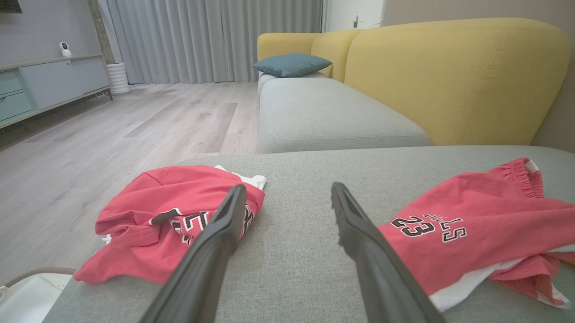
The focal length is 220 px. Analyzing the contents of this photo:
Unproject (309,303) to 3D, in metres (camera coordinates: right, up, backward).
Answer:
(0.022, -0.129, -0.212)

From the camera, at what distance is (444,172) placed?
1.308 feet

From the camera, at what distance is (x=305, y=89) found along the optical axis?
1.131 metres

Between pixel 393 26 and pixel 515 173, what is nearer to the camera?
pixel 515 173

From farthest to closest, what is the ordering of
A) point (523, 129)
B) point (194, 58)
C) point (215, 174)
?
point (194, 58) > point (523, 129) > point (215, 174)

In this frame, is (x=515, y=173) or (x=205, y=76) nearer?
(x=515, y=173)

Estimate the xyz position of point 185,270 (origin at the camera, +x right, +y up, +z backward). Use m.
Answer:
(-0.029, -0.028, -0.061)

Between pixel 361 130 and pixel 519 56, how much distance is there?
0.447 metres

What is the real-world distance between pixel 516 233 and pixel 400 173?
7.90 inches

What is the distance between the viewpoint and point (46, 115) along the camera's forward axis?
203.1 centimetres

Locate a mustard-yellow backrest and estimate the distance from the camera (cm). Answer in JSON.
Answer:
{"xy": [449, 76], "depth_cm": 67.9}

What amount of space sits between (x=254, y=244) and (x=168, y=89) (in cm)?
347.5

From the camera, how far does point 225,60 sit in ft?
11.183

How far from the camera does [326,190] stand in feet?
1.170

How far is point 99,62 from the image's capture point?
227.3 cm

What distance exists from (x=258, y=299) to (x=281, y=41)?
9.570 ft

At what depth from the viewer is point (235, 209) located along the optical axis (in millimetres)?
87

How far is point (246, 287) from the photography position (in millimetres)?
225
